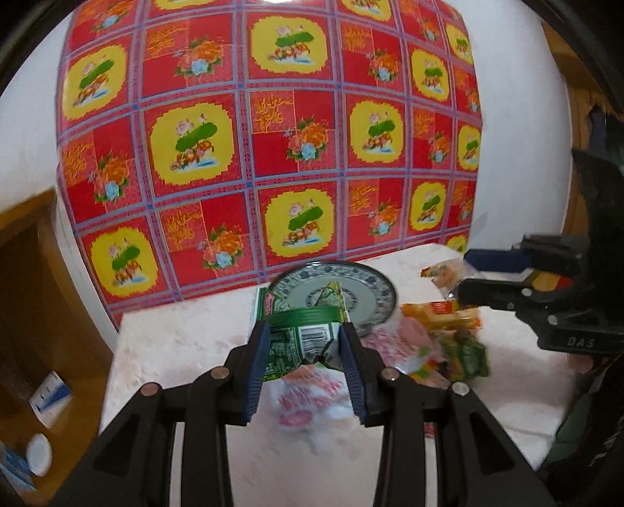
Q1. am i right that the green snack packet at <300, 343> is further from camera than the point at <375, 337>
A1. no

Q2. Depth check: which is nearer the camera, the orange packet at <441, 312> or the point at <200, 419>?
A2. point at <200, 419>

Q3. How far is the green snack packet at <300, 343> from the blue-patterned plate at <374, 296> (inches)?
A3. 9.0

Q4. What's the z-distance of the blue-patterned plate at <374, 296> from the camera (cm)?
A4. 31.9

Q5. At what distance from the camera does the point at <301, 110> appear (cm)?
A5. 29.5

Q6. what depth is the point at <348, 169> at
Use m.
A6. 0.364

